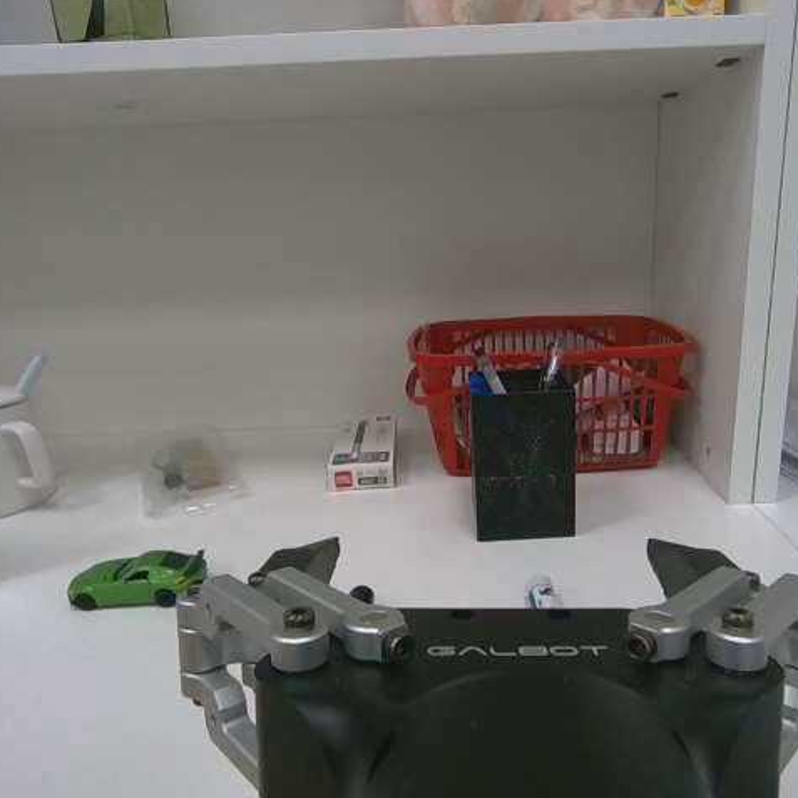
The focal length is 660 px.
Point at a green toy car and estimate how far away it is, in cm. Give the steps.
Position in the image: (139, 579)
Edges: (68, 583), (204, 576)
Apparent span = √((204 - 68)² + (583 - 576)²) = 136 px
True span ≈ 8.6 cm
Depth = focal length · true span / apparent span = 660 · 8.6 / 136 = 41.7 cm
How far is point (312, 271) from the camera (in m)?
0.698
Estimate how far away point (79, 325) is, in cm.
71.5
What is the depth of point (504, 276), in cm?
70.0
